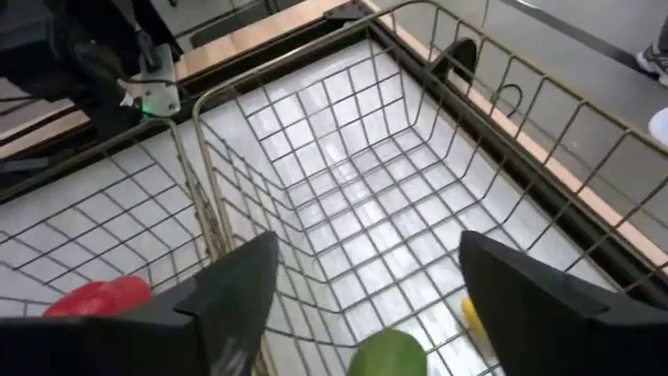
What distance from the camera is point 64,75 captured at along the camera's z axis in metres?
0.36

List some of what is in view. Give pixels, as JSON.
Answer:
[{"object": "lemon", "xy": [472, 311]}, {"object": "green fruit", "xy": [388, 353]}]

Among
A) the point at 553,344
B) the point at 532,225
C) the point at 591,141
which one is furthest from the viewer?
the point at 591,141

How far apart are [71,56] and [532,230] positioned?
0.49m

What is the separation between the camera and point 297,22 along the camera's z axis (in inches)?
21.76

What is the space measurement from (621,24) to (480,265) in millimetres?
2200

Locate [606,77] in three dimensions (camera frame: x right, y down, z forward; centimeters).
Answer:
(118.1, -49.3, 146.0)

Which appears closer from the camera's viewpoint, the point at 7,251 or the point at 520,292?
the point at 520,292

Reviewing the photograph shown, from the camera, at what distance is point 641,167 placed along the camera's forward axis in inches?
44.82

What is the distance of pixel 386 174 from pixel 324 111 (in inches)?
5.31

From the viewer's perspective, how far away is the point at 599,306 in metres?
0.06

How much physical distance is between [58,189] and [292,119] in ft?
1.07

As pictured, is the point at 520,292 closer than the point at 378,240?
Yes

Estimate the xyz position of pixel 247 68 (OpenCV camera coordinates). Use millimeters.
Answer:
(-136, -187, 515)

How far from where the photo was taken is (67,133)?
47.1 centimetres

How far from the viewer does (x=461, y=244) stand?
0.11 m

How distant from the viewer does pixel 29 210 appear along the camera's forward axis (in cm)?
43.3

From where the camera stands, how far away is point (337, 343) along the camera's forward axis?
270mm
